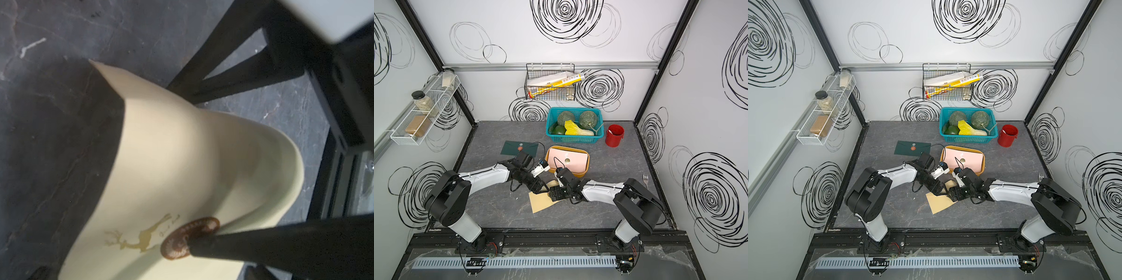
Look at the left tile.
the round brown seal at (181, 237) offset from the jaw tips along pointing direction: 1.1 in
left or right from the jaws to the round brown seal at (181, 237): right
